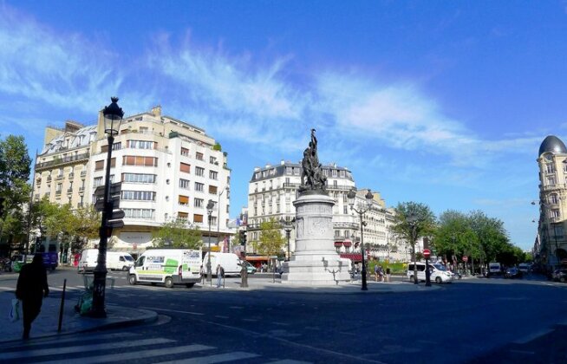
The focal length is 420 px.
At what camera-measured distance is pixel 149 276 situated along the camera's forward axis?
94.2 ft

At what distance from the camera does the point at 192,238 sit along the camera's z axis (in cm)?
5953

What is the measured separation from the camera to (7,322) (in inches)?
409

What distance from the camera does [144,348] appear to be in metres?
7.73

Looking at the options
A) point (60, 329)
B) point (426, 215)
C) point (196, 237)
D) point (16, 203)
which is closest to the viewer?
point (60, 329)

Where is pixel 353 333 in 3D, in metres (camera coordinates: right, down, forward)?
(1.59, 3.45, 9.63)

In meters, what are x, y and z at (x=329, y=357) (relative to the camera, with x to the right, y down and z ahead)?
(0.78, 2.95, 7.09)

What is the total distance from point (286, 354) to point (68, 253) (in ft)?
217

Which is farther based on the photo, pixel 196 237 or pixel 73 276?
pixel 196 237

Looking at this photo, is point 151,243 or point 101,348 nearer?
point 101,348

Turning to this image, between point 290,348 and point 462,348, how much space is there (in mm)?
3253

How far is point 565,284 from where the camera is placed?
1499 inches

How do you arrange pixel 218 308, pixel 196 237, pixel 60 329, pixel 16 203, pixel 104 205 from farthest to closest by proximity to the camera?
pixel 196 237 → pixel 16 203 → pixel 218 308 → pixel 104 205 → pixel 60 329

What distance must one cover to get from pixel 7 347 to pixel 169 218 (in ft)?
189

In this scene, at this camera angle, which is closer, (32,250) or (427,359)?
(427,359)

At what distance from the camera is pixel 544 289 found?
28125mm

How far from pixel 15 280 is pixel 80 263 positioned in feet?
51.1

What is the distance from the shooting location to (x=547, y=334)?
977cm

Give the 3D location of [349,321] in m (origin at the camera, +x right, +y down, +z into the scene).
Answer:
(1.82, 3.84, 11.58)

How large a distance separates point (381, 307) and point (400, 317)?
3.35 m

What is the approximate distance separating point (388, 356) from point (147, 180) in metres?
60.8

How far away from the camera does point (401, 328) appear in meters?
10.6

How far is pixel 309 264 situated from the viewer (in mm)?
29484
